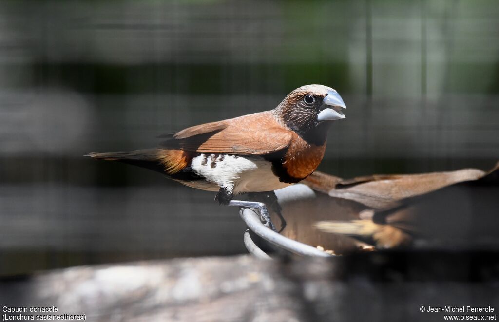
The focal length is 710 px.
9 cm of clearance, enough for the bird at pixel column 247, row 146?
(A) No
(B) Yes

(B) Yes

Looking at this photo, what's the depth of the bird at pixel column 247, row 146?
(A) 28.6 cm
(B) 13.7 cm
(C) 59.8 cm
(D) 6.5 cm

(A) 28.6 cm

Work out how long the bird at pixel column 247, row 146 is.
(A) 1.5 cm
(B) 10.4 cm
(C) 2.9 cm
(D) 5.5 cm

(B) 10.4 cm

